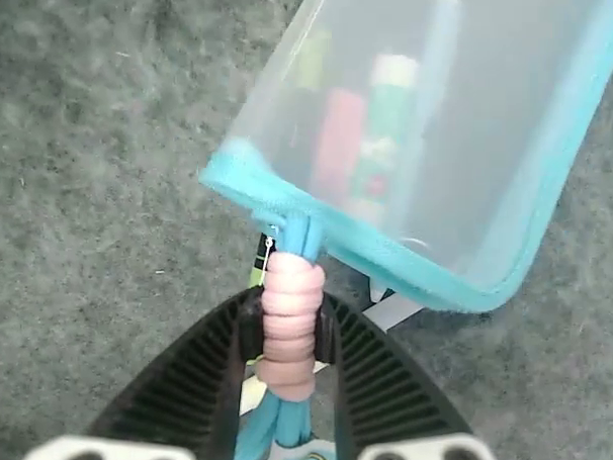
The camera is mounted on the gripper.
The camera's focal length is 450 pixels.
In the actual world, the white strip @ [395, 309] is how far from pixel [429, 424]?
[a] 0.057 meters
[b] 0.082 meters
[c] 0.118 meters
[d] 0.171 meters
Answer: [c] 0.118 meters
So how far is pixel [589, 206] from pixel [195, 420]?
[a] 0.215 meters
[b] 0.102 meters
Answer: [a] 0.215 meters
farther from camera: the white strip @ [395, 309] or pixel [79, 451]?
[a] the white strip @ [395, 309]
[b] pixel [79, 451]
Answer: [a] the white strip @ [395, 309]
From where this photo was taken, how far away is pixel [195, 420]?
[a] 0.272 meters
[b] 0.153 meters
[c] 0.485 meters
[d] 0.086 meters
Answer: [d] 0.086 meters
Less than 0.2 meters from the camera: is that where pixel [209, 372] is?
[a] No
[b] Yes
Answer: [b] Yes
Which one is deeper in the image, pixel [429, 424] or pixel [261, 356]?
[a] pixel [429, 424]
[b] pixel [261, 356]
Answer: [b] pixel [261, 356]
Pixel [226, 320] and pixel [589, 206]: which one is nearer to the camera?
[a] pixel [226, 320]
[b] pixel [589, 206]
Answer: [a] pixel [226, 320]
